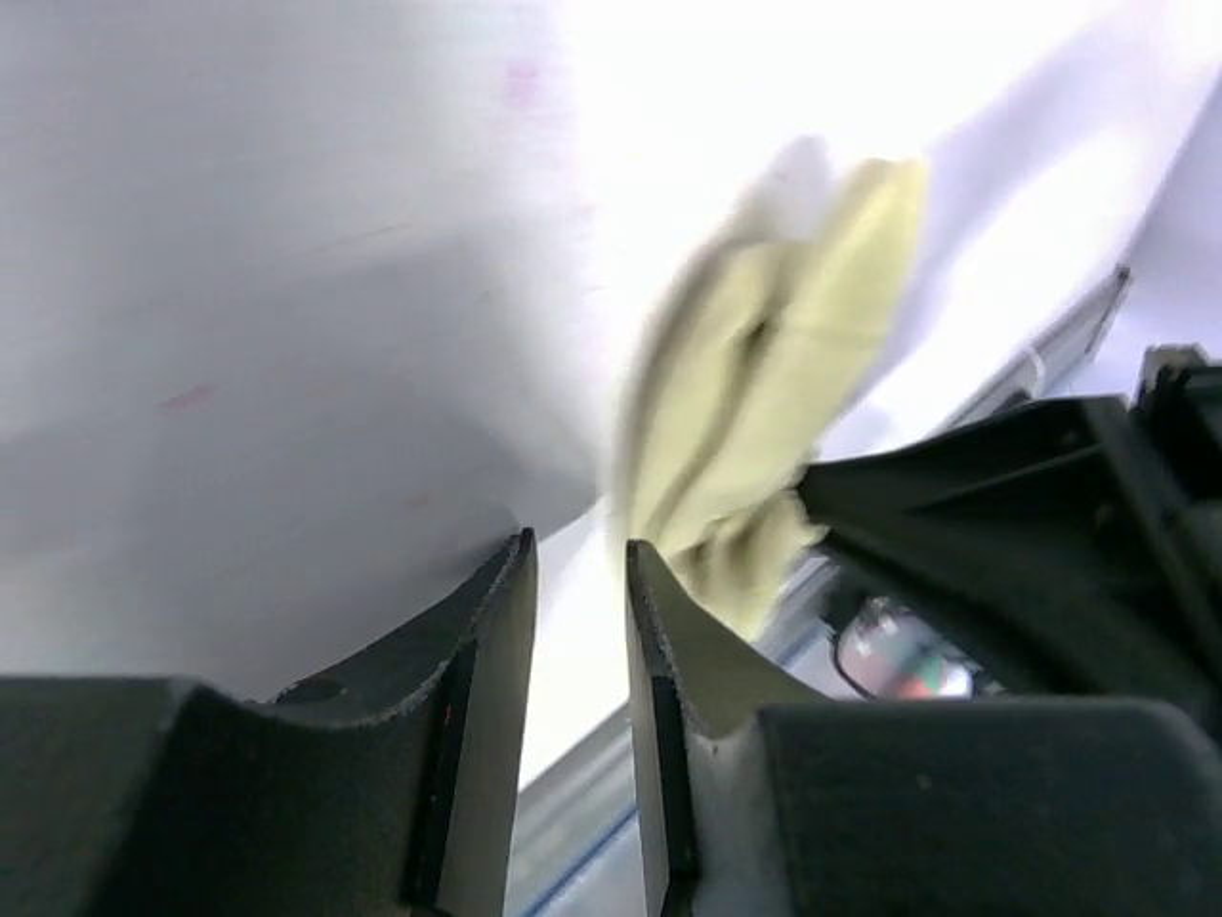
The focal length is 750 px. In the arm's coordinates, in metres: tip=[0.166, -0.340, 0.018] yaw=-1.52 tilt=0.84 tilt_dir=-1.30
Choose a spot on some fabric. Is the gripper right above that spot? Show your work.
Fabric: at (766, 344)
Spot straight below the gripper: (545, 528)
Error right in the picture ≈ 0.043 m
Error up in the picture ≈ 0.033 m
Picture right, in the arm's axes = (cos(yaw), sin(yaw)) = (cos(-1.52), sin(-1.52)) = (0.051, -0.999)
Picture up, in the arm's axes = (-sin(yaw), cos(yaw)) = (0.999, 0.051)
Move = error right · picture right + error up · picture up = 0.043 · (0.051, -0.999) + 0.033 · (0.999, 0.051) = (0.035, -0.041) m
Target = tip + move = (0.166, -0.340) + (0.035, -0.041) = (0.201, -0.381) m
Distance to move = √(0.035² + (-0.041)²) = 0.054 m
Lined up (within 0.02 m)? 0.054 ≥ 0.02, so no
